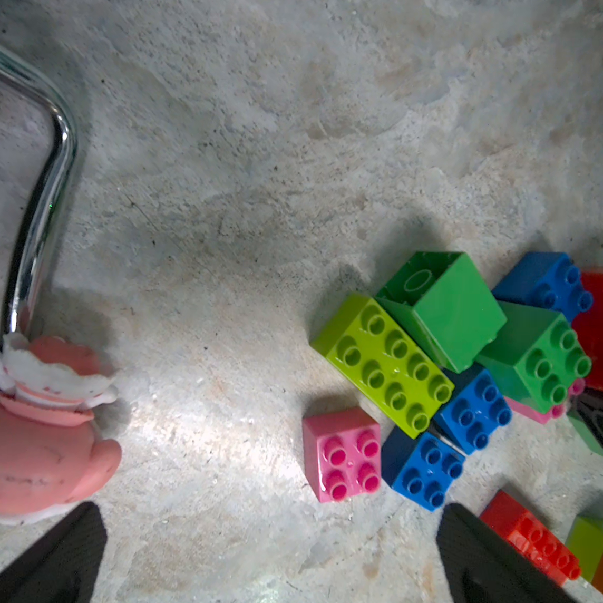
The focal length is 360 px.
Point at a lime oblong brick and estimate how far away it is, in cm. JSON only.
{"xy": [362, 342], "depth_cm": 15.1}
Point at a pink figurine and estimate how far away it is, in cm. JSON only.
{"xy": [21, 456], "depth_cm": 11.0}
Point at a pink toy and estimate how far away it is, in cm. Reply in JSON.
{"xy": [341, 436], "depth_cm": 15.7}
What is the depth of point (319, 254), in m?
0.160
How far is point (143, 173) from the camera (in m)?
0.137
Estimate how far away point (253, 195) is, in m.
0.148
